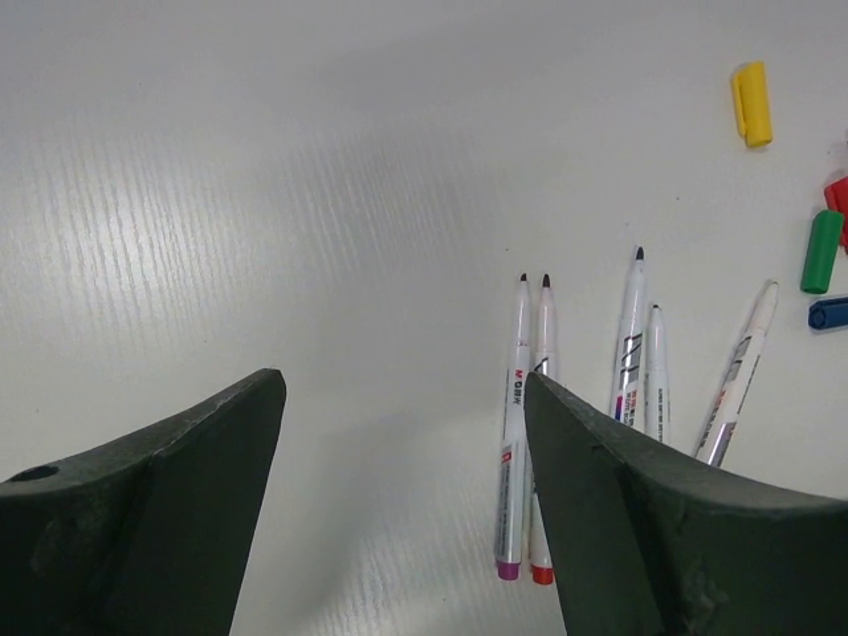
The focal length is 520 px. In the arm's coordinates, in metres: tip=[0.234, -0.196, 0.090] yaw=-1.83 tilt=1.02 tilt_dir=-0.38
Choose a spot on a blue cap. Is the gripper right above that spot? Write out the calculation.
Blue cap: at (828, 314)
Where the gripper would land: (394, 388)
Offset right in the picture ≈ 0.216 m
Offset up in the picture ≈ 0.038 m
Picture right, in the arm's axes = (cos(yaw), sin(yaw)) = (cos(-1.83), sin(-1.83)) = (-0.256, -0.967)
Picture up, in the arm's axes = (-sin(yaw), cos(yaw)) = (0.967, -0.256)
Move = offset right × picture right + offset up × picture up = 0.216 × (-0.256, -0.967) + 0.038 × (0.967, -0.256) = (-0.019, -0.219) m
Goal = tip + move = (0.234, -0.196) + (-0.019, -0.219) = (0.215, -0.415) m
Distance to move = √((-0.019)² + (-0.219)²) = 0.220 m
Lined up (within 0.02 m)? 0.220 ≥ 0.02, so no
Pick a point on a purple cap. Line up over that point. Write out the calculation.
Purple cap: at (508, 570)
Where the gripper would land: (394, 388)
Offset right in the picture ≈ 0.049 m
Offset up in the picture ≈ -0.076 m
Picture right, in the arm's axes = (cos(yaw), sin(yaw)) = (cos(-1.83), sin(-1.83)) = (-0.256, -0.967)
Picture up, in the arm's axes = (-sin(yaw), cos(yaw)) = (0.967, -0.256)
Move = offset right × picture right + offset up × picture up = 0.049 × (-0.256, -0.967) + (-0.076) × (0.967, -0.256) = (-0.086, -0.028) m
Goal = tip + move = (0.234, -0.196) + (-0.086, -0.028) = (0.148, -0.224) m
Distance to move = √((-0.086)² + (-0.028)²) = 0.090 m
Lined up before moving (within 0.02 m)? 0.090 ≥ 0.02, so no
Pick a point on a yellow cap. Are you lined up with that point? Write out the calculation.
Yellow cap: at (749, 80)
Where the gripper would land: (394, 388)
Offset right in the picture ≈ 0.177 m
Offset up in the picture ≈ 0.157 m
Picture right, in the arm's axes = (cos(yaw), sin(yaw)) = (cos(-1.83), sin(-1.83)) = (-0.256, -0.967)
Picture up, in the arm's axes = (-sin(yaw), cos(yaw)) = (0.967, -0.256)
Move = offset right × picture right + offset up × picture up = 0.177 × (-0.256, -0.967) + 0.157 × (0.967, -0.256) = (0.107, -0.211) m
Goal = tip + move = (0.234, -0.196) + (0.107, -0.211) = (0.341, -0.407) m
Distance to move = √(0.107² + (-0.211)²) = 0.237 m
Lined up (within 0.02 m)? 0.237 ≥ 0.02, so no
